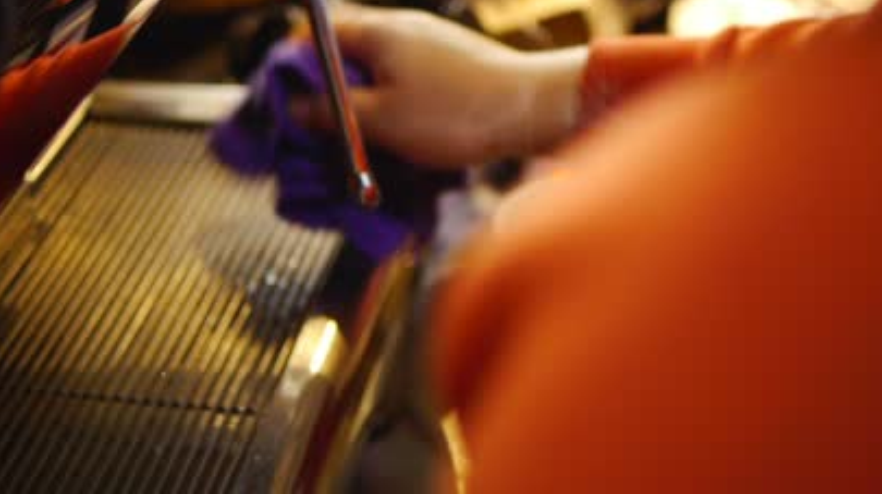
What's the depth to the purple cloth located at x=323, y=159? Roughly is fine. The image puts the purple cloth located at x=323, y=159 at a depth of 36 inches.
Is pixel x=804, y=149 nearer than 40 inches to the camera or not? yes
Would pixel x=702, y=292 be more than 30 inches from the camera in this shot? no
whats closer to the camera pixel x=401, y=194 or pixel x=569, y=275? Comparing pixel x=401, y=194 and pixel x=569, y=275, the smaller distance from the camera belongs to pixel x=569, y=275.
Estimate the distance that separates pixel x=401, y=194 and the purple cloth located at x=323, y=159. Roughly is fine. Between pixel x=401, y=194 and the purple cloth located at x=323, y=159, the distance is 3 inches.
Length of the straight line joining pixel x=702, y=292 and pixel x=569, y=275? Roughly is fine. In the real scene, pixel x=702, y=292 and pixel x=569, y=275 are separated by 2 inches, point to point.
